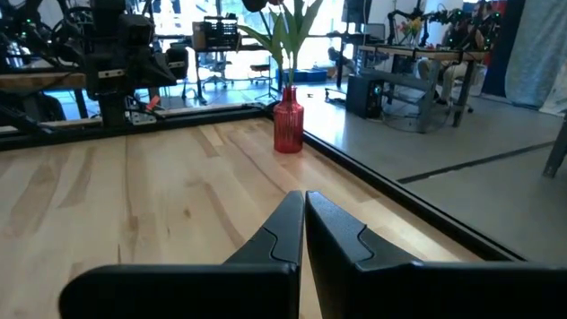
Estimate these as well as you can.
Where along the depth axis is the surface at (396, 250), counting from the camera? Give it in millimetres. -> 64 mm.
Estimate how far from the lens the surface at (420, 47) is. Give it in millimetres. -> 3204 mm.
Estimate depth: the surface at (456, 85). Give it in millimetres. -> 3372 mm.
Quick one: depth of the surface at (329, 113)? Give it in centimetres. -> 383.6 cm.
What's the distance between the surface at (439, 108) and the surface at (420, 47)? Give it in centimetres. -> 72.3 cm.
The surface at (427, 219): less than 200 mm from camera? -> No.
